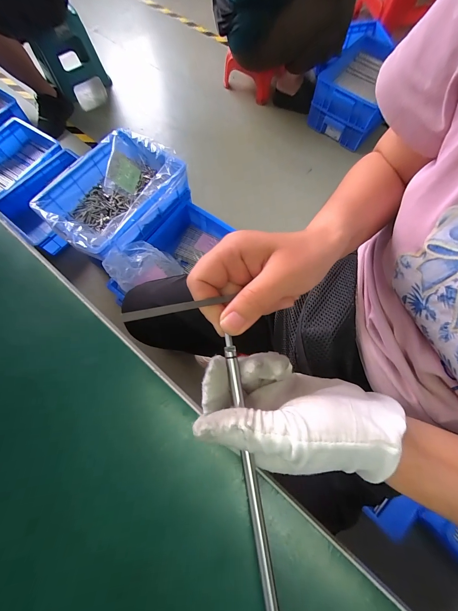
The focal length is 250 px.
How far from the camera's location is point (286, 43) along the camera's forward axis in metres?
0.978

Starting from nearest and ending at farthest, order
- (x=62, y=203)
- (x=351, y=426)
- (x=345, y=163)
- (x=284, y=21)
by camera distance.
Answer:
(x=351, y=426) < (x=62, y=203) < (x=284, y=21) < (x=345, y=163)

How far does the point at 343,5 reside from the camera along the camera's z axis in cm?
90.6

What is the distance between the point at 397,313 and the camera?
250mm

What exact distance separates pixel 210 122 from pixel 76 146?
2.018 feet

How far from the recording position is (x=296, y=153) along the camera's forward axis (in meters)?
1.366

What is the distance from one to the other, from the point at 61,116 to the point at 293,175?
1.185 m

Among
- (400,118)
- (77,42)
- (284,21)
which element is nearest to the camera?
(400,118)

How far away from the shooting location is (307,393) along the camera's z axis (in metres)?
0.184

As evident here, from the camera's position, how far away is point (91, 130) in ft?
3.869

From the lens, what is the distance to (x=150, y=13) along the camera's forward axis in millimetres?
1355

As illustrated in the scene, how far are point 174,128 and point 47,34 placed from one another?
0.508 meters

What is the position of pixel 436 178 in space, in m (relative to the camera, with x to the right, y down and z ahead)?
(0.149, -0.092, 0.179)

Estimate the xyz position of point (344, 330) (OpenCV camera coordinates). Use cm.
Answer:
(12.8, 2.8, 27.8)

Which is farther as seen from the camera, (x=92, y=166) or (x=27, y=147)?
(x=27, y=147)

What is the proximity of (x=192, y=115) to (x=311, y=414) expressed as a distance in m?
1.368

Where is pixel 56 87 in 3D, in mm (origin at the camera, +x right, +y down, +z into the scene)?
(-724, -914, 1047)

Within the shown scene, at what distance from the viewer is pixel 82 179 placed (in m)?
0.788

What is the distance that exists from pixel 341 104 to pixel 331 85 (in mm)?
90

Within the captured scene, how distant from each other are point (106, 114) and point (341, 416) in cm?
171.6

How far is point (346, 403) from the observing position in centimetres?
15.3

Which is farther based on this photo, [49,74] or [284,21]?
[49,74]
